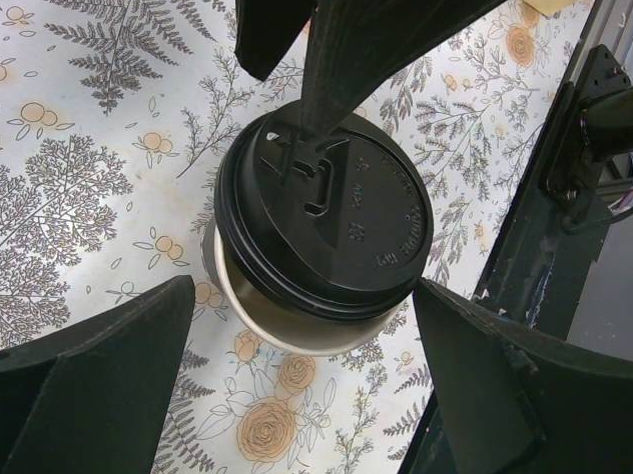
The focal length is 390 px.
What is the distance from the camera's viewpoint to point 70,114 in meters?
0.210

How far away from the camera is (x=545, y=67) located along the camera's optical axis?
0.397 metres

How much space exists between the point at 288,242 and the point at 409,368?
8.67 inches

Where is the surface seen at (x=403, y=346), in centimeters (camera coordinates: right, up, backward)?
(6.6, -8.4, -30.0)

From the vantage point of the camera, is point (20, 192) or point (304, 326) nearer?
point (304, 326)

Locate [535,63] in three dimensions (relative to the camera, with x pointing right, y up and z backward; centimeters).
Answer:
(21.7, 17.2, -39.1)

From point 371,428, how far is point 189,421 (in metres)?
0.130

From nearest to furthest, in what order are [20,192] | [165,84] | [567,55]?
[20,192], [165,84], [567,55]

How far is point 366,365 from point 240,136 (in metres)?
0.204

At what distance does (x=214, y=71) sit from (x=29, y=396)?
228 millimetres

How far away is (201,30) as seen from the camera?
245 mm

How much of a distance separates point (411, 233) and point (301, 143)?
0.177 ft

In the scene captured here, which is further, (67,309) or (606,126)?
(606,126)

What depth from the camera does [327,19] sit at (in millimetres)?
96

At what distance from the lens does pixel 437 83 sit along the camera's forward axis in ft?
1.085

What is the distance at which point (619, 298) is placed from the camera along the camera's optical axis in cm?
43.7

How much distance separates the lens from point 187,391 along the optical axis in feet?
0.751

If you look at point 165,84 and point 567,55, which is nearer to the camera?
point 165,84

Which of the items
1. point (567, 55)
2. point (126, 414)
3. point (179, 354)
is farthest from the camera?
point (567, 55)

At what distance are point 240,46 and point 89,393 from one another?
0.371 feet

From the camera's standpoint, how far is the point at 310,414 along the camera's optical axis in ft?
0.863

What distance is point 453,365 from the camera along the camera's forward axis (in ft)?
0.365

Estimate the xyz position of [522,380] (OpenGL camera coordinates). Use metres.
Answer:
(0.040, -0.028, -0.076)
